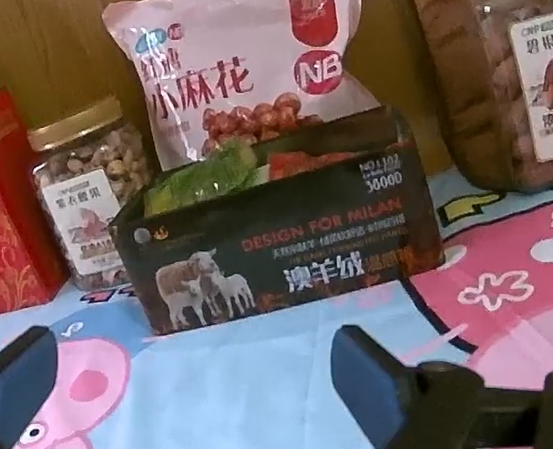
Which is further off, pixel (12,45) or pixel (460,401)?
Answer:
It's pixel (12,45).
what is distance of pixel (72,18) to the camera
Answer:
Its depth is about 54 centimeters.
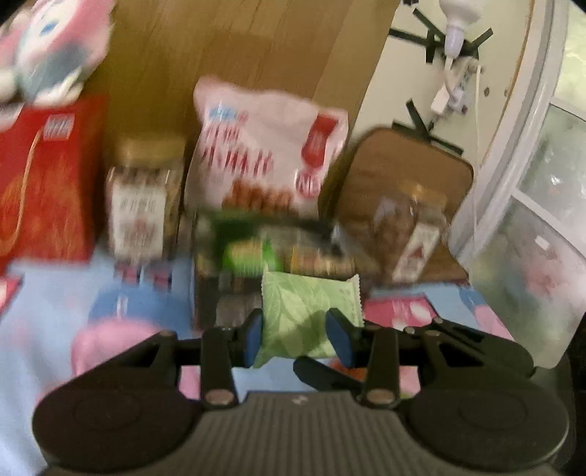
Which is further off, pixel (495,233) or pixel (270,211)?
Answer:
It's pixel (495,233).
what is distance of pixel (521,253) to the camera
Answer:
Its depth is about 49 centimeters.
